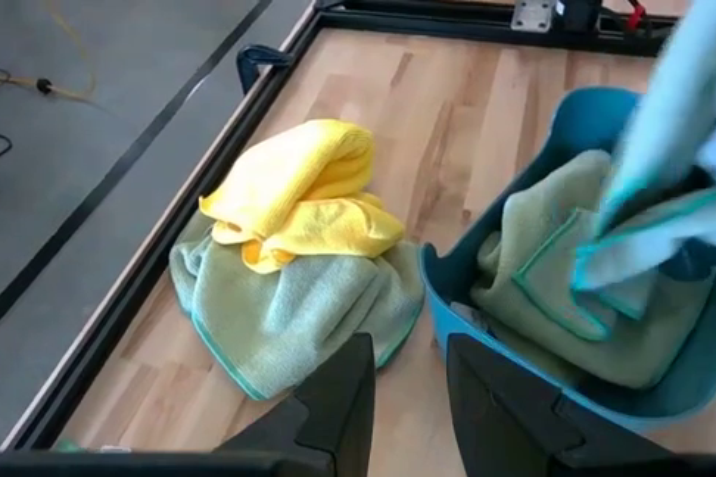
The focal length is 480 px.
1. How far does the arm still need to advance before the fingertips are even with the bright yellow microfiber towel at (290, 206) in millimeters? No need to be exact. Answer in a sentence.
I'd say 279 millimeters.
2. tcp to the teal basket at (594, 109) along the approach axis, how far
(in millimeters) No need to be exact. Tell me briefly.
346 millimeters more.
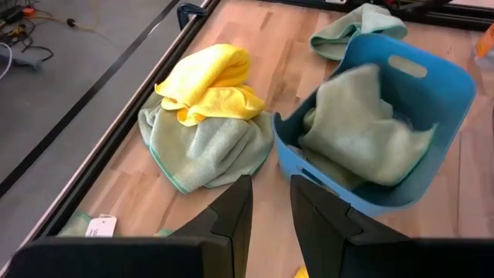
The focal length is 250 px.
3. How far does the arm still need to advance before the fingertips are even with the pale green towel at (356, 136) in millimeters? No need to be exact. Answer in a sentence.
I'd say 231 millimeters.
4. tcp to the teal basket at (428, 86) along the approach axis, how far
(in millimeters) No need to be exact. Tell me briefly.
304 millimeters more.
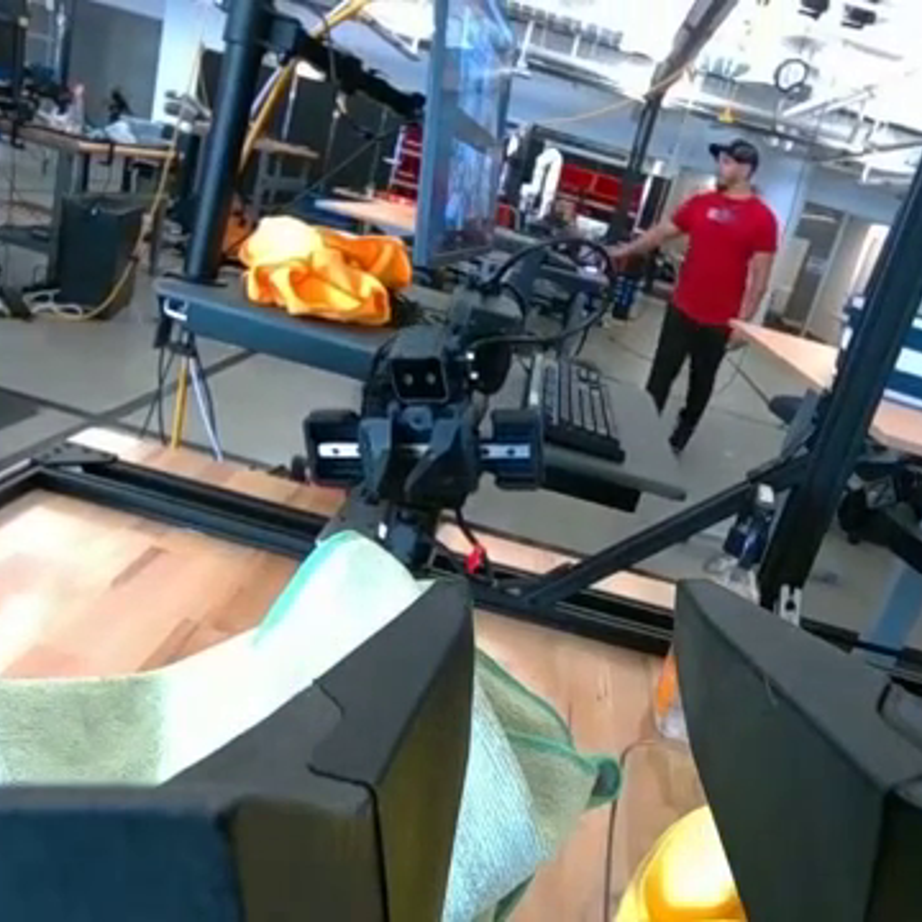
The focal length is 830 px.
5. How far does the arm still need to advance before the fingertips are even with the green towel at (8, 731) in millimeters? No need to be exact. Answer in a sentence.
I'd say 181 millimeters.
